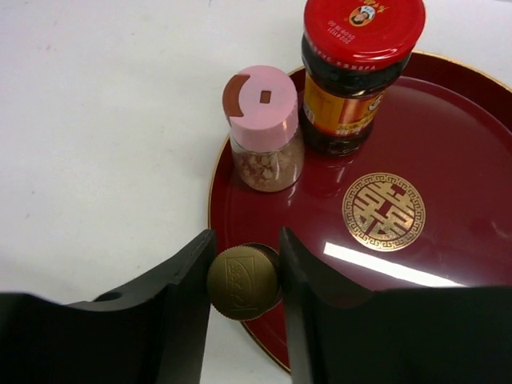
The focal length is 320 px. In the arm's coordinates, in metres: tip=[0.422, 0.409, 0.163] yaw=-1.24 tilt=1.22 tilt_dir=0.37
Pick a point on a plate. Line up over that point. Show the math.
Plate: pixel (448, 241)
Going straight down, the gripper lands at: (267, 268)
Gap right in the picture ~ 0.153 m
Gap up in the picture ~ 0.018 m
Picture right, in the arm's axes = (cos(yaw), sin(yaw)) = (cos(-1.24), sin(-1.24)) = (0.325, -0.946)
Picture up, in the arm's axes = (-sin(yaw), cos(yaw)) = (0.946, 0.325)
Move = gap right * picture right + gap up * picture up = 0.153 * (0.325, -0.946) + 0.018 * (0.946, 0.325) = (0.067, -0.139) m
New position = tip + move = (0.422, 0.409) + (0.067, -0.139) = (0.489, 0.270) m
Distance to move = sqrt(0.067**2 + (-0.139)**2) = 0.154 m
Lined up to begin with (within 0.02 m)? 0.154 >= 0.02, so no
